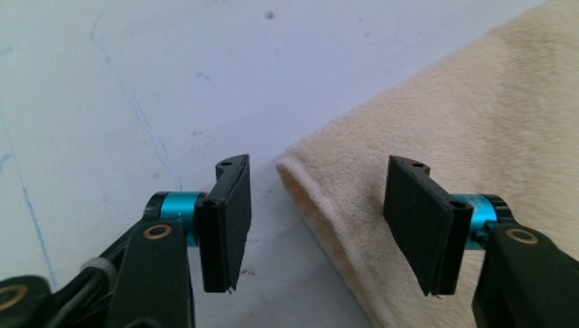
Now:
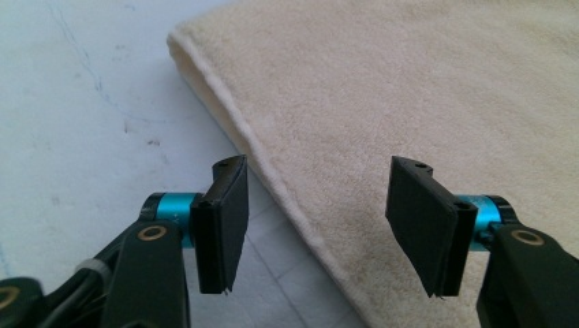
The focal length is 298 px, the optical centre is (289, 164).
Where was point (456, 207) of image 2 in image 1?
on the gripper
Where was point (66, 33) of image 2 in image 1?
[138, 115]
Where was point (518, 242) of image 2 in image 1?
on the gripper
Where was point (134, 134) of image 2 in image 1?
hidden
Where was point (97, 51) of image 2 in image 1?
[173, 138]
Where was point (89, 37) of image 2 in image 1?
[162, 119]
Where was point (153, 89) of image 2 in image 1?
hidden
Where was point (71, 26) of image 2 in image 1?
[143, 105]
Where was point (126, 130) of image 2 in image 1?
hidden
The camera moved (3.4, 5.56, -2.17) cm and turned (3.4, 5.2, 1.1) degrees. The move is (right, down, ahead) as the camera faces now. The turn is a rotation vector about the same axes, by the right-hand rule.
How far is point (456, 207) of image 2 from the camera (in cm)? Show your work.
In image 1: it moves with the camera, so can't triangulate
Depth by eye ≈ 6.9 cm
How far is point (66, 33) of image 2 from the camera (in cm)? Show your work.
In image 1: (138, 115)
Lens distortion: small
Corrected for the turn = (138, 115) rotated by (-3.4, -5.2, -1.1) degrees = (103, 134)
Parallax in y = 134 - 33 = 101 px
Pixels from centre = 134 - 164 = -30 px
Depth = (focal length · move down - pixels from centre · move ahead) / parallax = (298 · 5.56 - (-30) · (-2.17)) / 101 = (1656.88 - 65.1) / 101 = 1591.78 / 101 = 15.8 cm
